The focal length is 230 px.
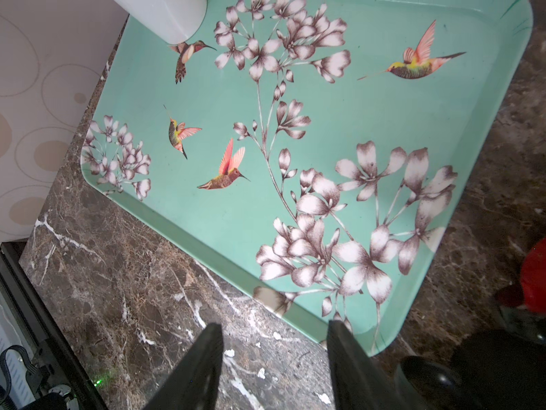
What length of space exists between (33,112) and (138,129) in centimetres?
21.6

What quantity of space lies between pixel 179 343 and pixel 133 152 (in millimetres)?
241

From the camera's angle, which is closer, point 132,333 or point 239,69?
point 239,69

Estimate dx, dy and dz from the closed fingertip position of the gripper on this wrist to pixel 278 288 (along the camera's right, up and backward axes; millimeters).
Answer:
(6, -28, -134)

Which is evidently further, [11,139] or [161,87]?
[11,139]

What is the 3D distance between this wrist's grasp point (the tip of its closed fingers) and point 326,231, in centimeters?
13.4

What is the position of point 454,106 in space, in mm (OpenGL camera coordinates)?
(150, 77, -188)

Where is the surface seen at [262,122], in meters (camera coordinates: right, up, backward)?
(-0.011, 0.084, -0.249)

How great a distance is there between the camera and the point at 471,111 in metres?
0.183

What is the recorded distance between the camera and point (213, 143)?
271 millimetres

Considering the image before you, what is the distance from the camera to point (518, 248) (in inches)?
6.65

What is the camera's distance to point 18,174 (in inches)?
15.72

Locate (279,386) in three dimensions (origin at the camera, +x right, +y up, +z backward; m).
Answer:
(0.006, -0.165, -0.224)

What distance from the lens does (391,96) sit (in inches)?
8.08

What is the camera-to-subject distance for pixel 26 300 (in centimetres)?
38.4

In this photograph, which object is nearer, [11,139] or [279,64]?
[279,64]

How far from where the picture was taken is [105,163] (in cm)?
34.1

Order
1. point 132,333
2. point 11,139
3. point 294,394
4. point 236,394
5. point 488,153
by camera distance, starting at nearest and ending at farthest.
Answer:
point 488,153, point 294,394, point 236,394, point 132,333, point 11,139

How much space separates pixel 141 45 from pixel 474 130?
1.361 feet

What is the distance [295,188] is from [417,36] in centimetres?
16.8

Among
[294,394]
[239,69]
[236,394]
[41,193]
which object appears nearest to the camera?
[294,394]

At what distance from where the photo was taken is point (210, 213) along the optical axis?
0.265m

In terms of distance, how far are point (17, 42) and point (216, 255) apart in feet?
1.353

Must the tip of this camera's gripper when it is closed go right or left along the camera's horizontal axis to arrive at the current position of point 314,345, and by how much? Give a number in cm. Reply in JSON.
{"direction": "right", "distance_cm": 3.9}

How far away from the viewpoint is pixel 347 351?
74 mm

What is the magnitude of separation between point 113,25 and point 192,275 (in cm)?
43.5

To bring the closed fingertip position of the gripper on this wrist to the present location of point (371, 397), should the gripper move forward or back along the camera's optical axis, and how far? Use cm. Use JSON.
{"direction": "back", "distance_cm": 3.7}
